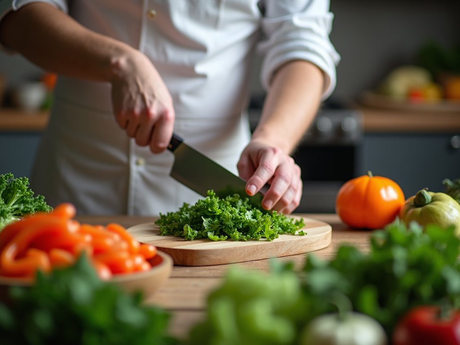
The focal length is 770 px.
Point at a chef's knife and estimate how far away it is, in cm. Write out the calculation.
Pixel: (206, 173)
Opposite edges: (168, 148), (260, 202)
Span in the image = sqrt((260 - 168)^2 + (202 - 148)^2) = 107 px
Real span ≈ 18.2 cm
Distance from the camera = focal length * real span / span in the image = 770 * 18.2 / 107 = 131.0 cm
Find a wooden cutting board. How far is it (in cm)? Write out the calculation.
Pixel: (233, 248)
Opposite edges: (137, 240), (330, 242)
Span in the image = sqrt((330 - 137)^2 + (242 - 240)^2) = 193 px
Real span ≈ 28.7 cm
Distance from the camera = focal length * real span / span in the image = 770 * 28.7 / 193 = 114.5 cm
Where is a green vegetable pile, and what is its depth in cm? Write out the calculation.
Pixel: (227, 221)
Opposite edges: (156, 221), (304, 225)
Span in the image = sqrt((304 - 156)^2 + (225 - 221)^2) = 148 px
Real span ≈ 22.5 cm
Distance from the camera = focal length * real span / span in the image = 770 * 22.5 / 148 = 117.1 cm
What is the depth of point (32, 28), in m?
1.35
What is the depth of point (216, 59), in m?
1.53
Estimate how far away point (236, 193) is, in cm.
126.1
